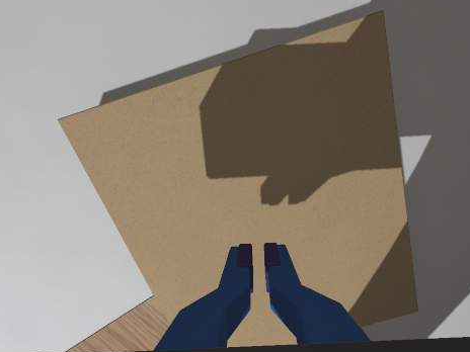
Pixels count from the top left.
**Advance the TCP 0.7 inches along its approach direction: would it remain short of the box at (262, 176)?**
Yes

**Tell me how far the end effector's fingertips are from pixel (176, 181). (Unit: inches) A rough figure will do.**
3

